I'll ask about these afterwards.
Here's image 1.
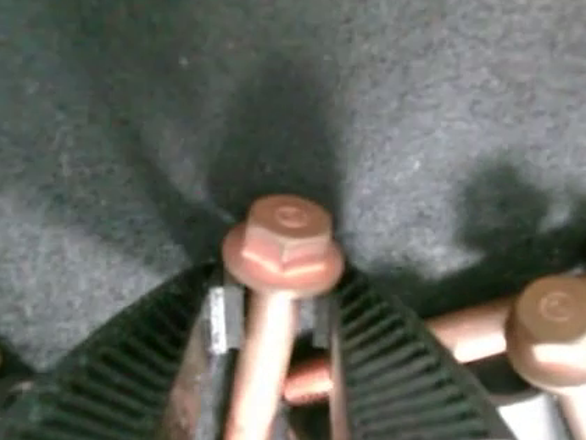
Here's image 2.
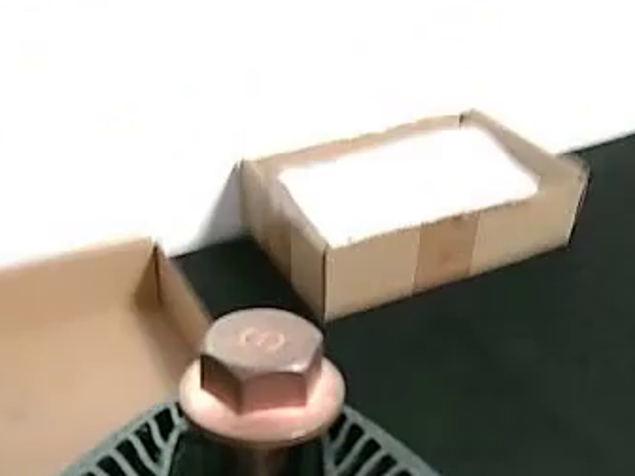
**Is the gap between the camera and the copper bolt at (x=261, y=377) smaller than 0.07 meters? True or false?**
false

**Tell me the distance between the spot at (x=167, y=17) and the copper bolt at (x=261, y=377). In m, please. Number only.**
0.380

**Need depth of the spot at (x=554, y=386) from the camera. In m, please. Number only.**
0.438

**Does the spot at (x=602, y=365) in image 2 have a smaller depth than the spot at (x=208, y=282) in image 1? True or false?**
false

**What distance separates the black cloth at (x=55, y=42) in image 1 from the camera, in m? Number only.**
0.104

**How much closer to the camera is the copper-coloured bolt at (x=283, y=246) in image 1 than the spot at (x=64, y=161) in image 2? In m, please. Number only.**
0.360

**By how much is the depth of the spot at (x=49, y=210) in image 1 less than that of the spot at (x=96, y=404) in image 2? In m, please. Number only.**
0.296

